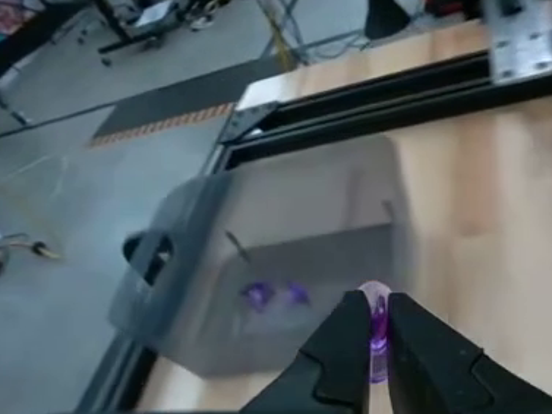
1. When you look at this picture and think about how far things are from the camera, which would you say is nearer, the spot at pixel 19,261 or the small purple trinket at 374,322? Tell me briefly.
The small purple trinket at 374,322.
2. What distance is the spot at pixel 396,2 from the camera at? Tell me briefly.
The spot at pixel 396,2 sits about 8.0 feet away.
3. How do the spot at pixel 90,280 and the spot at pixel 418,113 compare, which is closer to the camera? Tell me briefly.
The spot at pixel 418,113 is the nearer one.
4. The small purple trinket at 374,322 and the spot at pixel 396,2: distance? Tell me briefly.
Around 8.7 feet, point to point.
